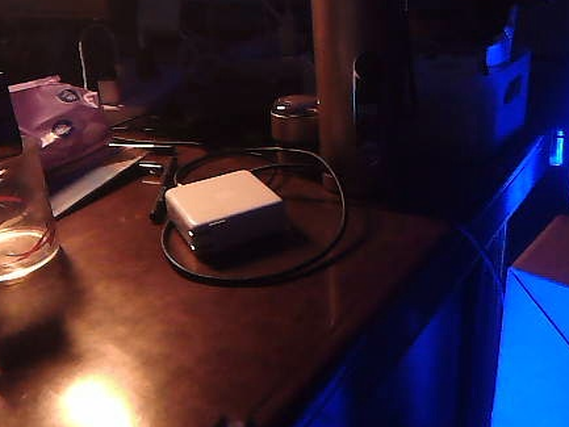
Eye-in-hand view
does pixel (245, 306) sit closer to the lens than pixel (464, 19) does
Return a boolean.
True
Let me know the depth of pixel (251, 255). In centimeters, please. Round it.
45 centimetres.
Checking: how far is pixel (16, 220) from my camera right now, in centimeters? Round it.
44 centimetres.
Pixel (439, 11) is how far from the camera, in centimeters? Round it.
69 centimetres.
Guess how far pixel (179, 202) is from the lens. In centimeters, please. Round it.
48 centimetres.
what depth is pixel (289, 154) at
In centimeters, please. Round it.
59 centimetres.
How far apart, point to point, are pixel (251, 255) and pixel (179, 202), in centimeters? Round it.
8 centimetres.
